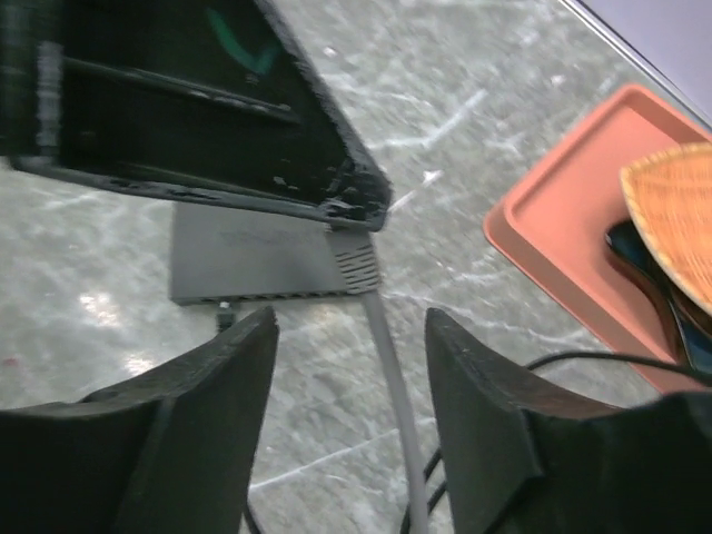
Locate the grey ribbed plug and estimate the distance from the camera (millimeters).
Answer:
(356, 261), 128 millimeters

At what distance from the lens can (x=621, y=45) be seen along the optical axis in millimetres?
505

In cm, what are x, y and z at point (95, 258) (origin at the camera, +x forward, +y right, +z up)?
(37.8, -23.4, 0.5)

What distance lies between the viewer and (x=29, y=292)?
1.199 ft

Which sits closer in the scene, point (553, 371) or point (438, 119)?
point (553, 371)

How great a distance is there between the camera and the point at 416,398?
0.368 metres

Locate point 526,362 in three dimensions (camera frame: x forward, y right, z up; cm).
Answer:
(38.5, 14.3, -8.6)

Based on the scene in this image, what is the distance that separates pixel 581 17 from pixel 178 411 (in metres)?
0.614

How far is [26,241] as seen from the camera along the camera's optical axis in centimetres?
37.7

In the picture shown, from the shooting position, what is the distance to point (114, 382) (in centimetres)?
35.1

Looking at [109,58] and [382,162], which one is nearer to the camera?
[109,58]

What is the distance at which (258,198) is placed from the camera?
11.1cm

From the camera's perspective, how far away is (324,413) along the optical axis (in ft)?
1.173

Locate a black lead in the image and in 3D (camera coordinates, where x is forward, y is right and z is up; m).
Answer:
(224, 315), at (0.359, -0.115, -0.041)

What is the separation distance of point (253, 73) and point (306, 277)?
270mm

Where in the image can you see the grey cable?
[389, 368]

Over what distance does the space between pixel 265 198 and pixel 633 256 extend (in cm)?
35.3

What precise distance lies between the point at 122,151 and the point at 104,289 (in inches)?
12.76

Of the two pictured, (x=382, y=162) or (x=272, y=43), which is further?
(x=382, y=162)

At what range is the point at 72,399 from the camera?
1.129 feet
